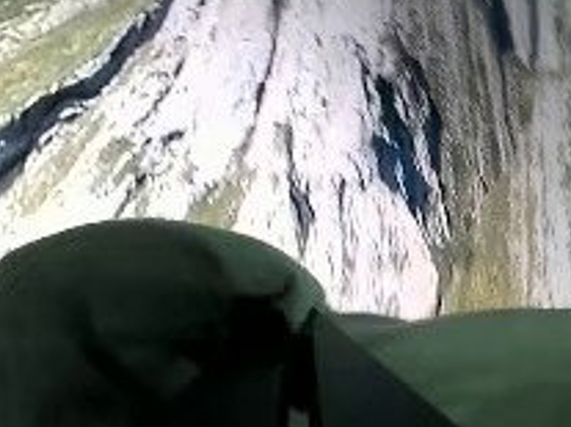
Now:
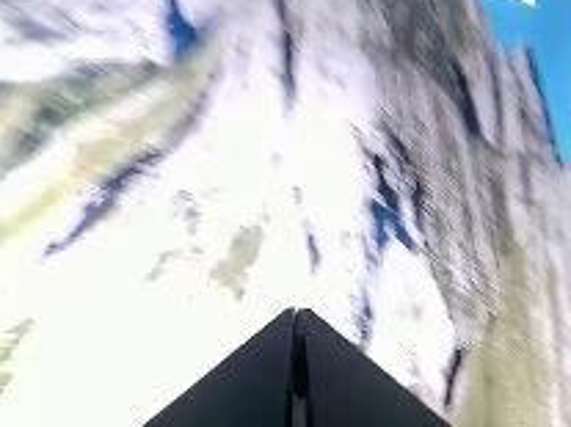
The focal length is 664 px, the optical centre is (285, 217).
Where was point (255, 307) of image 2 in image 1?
hidden
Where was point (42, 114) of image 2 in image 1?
out of view
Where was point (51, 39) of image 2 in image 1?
out of view
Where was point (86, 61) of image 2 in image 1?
out of view
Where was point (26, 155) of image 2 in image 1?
out of view
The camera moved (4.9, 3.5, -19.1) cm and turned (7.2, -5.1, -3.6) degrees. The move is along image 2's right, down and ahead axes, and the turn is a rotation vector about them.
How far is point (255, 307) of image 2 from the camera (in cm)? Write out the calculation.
In image 1: hidden, so can't triangulate
Depth ≈ 48.2 cm
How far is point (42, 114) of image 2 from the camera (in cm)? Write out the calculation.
In image 1: out of view, so can't triangulate
Depth ≈ 43.1 cm
